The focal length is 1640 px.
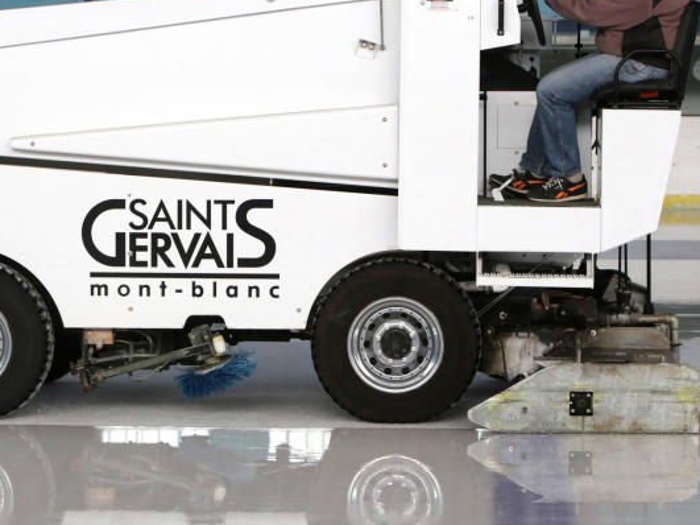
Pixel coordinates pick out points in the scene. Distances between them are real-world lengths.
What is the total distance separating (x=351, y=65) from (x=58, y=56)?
121 centimetres

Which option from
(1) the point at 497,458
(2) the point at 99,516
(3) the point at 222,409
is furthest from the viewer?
(3) the point at 222,409

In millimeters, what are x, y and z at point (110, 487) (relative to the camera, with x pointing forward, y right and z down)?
(5610, -824, 772)

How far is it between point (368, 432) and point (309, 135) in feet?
4.02

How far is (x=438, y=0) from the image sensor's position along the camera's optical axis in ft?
21.5

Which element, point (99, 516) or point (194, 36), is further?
point (194, 36)

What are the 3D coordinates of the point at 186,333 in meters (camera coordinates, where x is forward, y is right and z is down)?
(7.07, -0.71, 0.31)

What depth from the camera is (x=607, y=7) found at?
22.0 ft

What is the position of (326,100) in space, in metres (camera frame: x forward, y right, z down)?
(6.69, -0.10, -0.66)

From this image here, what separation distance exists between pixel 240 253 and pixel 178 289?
0.30 m

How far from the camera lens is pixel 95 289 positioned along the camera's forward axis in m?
6.79

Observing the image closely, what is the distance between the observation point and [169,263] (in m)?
6.76

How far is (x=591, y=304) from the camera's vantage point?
7.10 m

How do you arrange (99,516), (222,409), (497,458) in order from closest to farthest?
(99,516)
(497,458)
(222,409)

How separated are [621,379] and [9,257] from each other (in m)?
2.54

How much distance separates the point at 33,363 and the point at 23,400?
17 centimetres

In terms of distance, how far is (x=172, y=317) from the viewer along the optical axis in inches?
268

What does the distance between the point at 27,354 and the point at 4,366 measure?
12cm

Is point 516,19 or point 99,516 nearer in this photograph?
point 99,516

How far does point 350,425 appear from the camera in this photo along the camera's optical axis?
6805 millimetres

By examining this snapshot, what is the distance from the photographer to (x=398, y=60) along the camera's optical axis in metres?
6.65

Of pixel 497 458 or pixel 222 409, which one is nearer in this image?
pixel 497 458

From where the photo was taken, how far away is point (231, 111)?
6.69 meters
